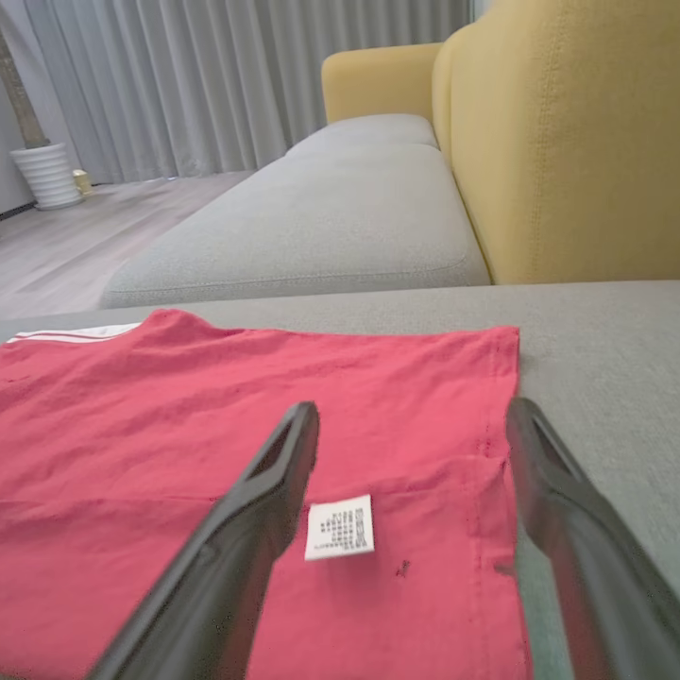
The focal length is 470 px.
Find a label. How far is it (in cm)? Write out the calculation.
Location: (338, 528)
Edge pixels: (308, 531), (372, 523)
Size in the image = √((372 − 308)² + (531 − 523)²) = 64 px
Real size ≈ 2.6 cm
Distance = focal length × real size / size in the image = 470 × 2.6 / 64 = 19.1 cm
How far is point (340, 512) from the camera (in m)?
0.19
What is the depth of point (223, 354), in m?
0.33
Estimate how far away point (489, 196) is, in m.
0.68
